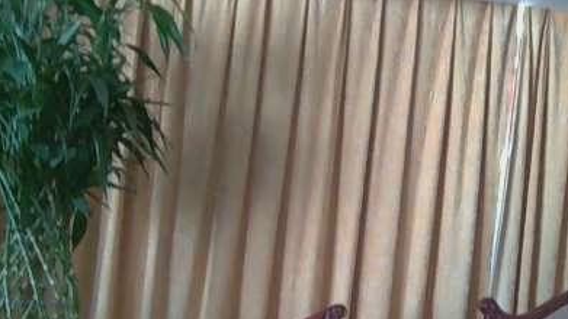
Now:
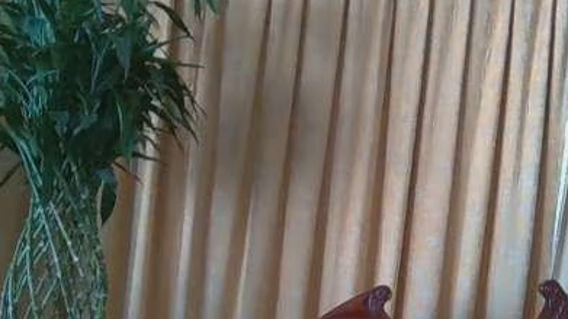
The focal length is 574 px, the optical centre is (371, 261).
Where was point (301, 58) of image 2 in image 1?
[260, 95]
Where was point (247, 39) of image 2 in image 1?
[210, 76]
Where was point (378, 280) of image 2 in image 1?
[333, 299]
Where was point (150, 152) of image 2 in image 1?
[120, 182]
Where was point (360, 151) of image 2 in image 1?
[316, 180]
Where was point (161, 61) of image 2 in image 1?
[132, 98]
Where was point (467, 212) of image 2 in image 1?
[413, 236]
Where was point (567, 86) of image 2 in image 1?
[501, 124]
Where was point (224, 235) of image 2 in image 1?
[187, 258]
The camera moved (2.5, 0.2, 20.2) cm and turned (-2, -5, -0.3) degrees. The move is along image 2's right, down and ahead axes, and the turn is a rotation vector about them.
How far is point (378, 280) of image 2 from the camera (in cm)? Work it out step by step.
Same point in image 1: (333, 299)
Lens distortion: small
Corrected for the turn = (333, 299) rotated by (2, 5, 0.3) degrees = (383, 279)
Parallax in x = 383 - 378 = 5 px, too small to triangulate
Estimated depth ≈ 243.8 cm
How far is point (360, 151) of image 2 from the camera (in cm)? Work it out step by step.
Same point in image 1: (316, 180)
Lens distortion: small
Corrected for the turn = (316, 180) rotated by (2, 5, 0.3) degrees = (367, 160)
Parallax in y = 160 - 151 = 9 px, too small to triangulate
Estimated depth ≈ 242.2 cm
